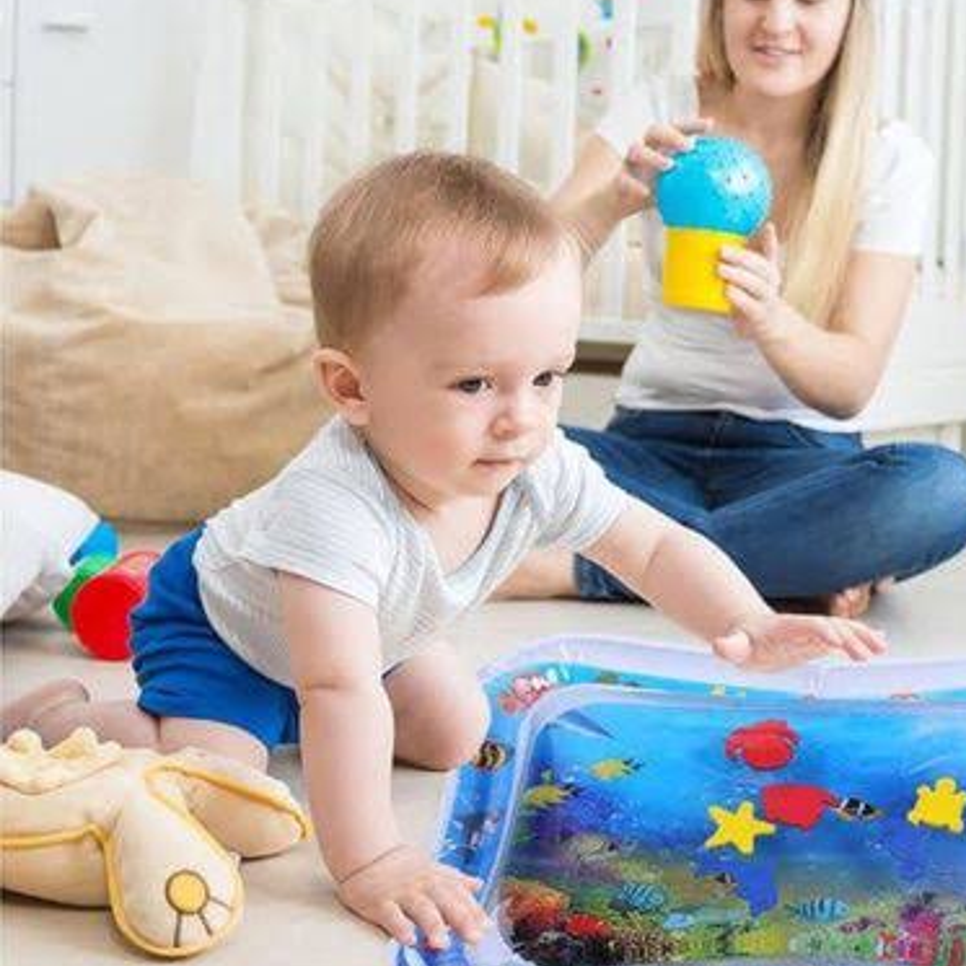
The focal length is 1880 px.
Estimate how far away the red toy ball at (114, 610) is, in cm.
137.3
